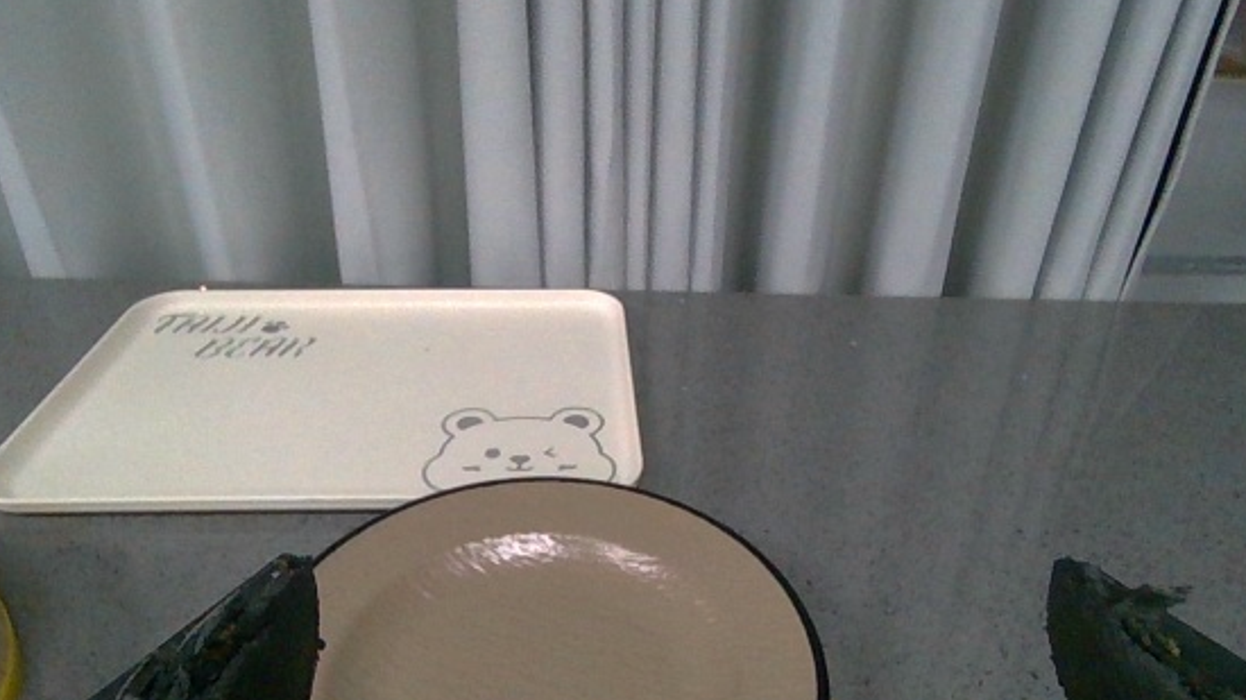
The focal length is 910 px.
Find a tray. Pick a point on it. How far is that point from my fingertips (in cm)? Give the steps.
Where the fingertips would meet: pixel (660, 585), depth ≈ 10.0 cm
Tray: pixel (320, 406), depth ≈ 59.1 cm
Ahead = object depth − fingertip depth = 59.1 − 10.0 = 49.1 cm
Right of the fingertips ≈ -18.4 cm
Down from the fingertips ≈ -0.7 cm
Total distance = √(ahead² + right² + down²) = √(49.1² + (-18.4)² + (-0.7)²) = 52.4 cm
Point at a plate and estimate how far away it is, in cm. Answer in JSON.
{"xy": [547, 698], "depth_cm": 37.0}
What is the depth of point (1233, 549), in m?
0.48
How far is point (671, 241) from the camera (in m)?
0.74
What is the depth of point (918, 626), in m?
0.42
